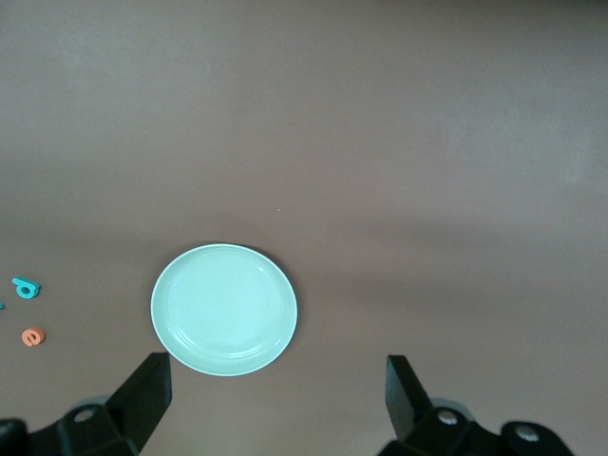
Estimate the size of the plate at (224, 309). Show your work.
Physical span ~ 19.8 cm
Opposite edges: (151, 310), (296, 310)
Span in the image = 296 - 151 = 145 px
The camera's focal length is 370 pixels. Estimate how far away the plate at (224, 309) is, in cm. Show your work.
Depth = focal length * physical span / span in the image = 370 * 19.8 / 145 = 50.5 cm
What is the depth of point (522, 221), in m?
0.50
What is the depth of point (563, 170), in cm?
48.4
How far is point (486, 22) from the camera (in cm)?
43.7
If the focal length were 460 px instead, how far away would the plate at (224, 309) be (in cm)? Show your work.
Depth = focal length * physical span / span in the image = 460 * 19.8 / 145 = 62.8 cm
